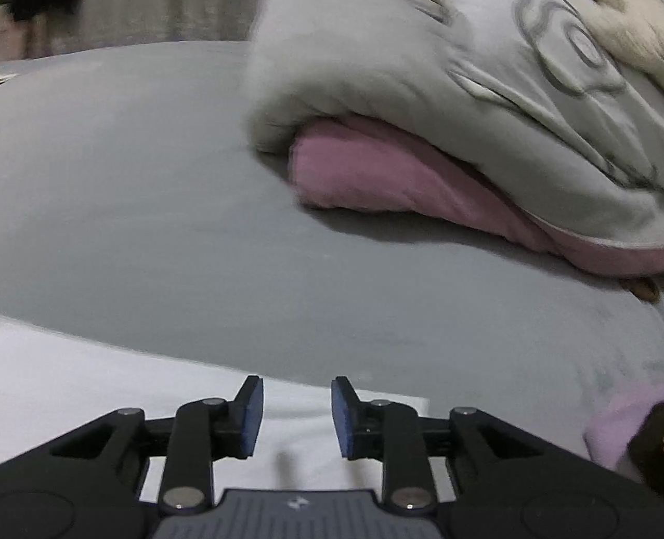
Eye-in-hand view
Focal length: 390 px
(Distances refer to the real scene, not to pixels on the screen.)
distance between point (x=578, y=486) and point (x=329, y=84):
336 mm
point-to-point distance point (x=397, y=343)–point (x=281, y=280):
98 mm
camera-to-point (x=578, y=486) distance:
51 mm
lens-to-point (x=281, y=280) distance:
289 mm
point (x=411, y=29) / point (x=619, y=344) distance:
352 mm
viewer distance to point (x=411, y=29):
320 mm
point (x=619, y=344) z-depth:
281 mm
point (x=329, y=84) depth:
316 mm
